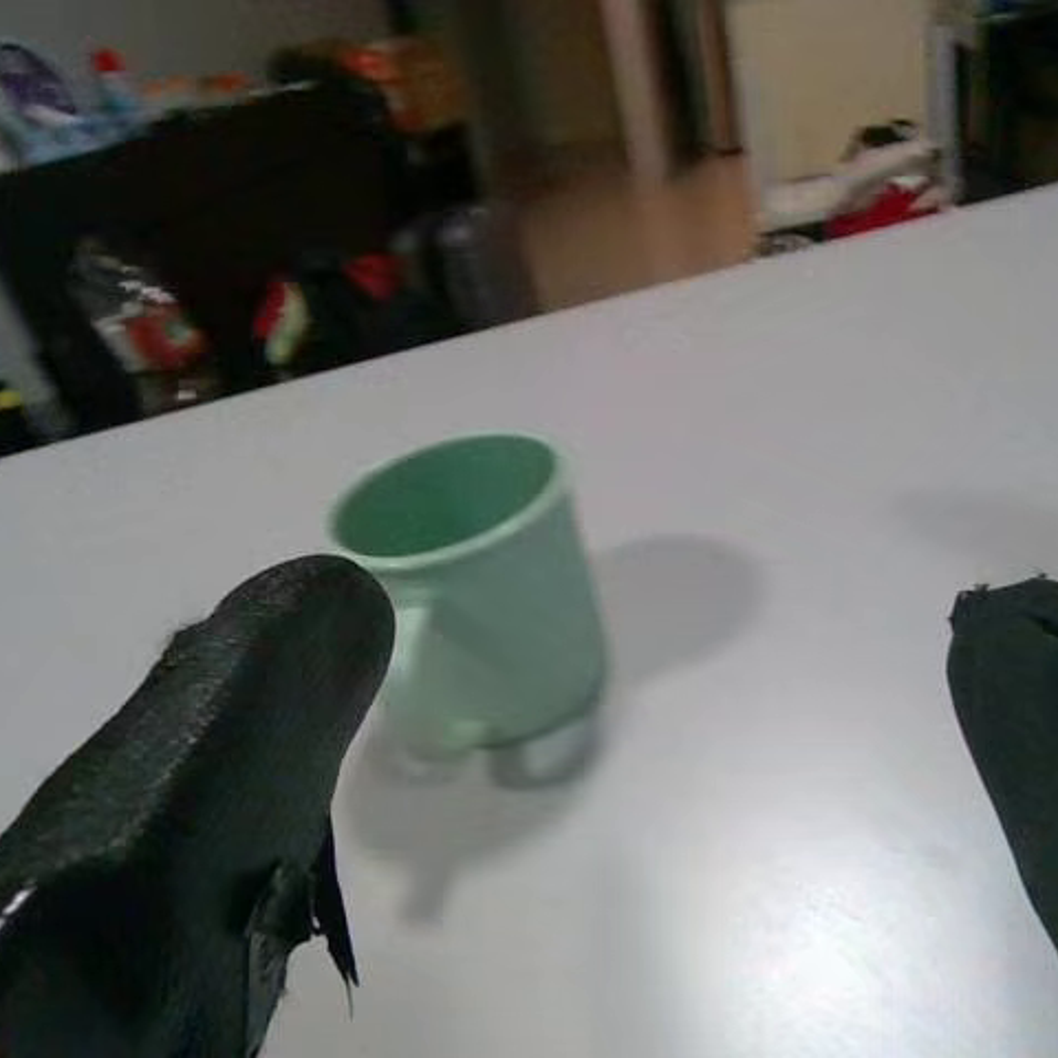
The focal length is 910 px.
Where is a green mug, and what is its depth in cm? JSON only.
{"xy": [477, 585], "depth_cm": 26.6}
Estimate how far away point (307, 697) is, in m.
0.079
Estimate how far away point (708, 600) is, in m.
0.345
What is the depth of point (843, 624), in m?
0.318
